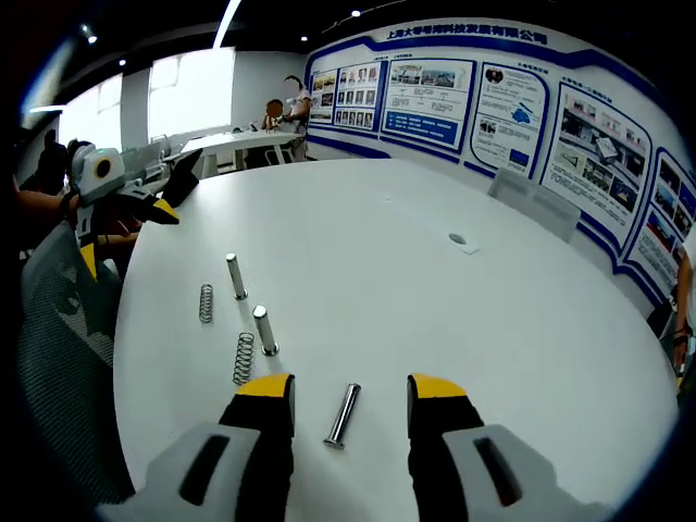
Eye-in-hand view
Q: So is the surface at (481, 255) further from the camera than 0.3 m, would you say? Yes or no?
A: Yes
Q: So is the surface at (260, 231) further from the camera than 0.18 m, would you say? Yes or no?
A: Yes
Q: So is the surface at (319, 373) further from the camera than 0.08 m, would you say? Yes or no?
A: Yes
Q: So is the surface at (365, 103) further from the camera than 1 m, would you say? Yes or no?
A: Yes
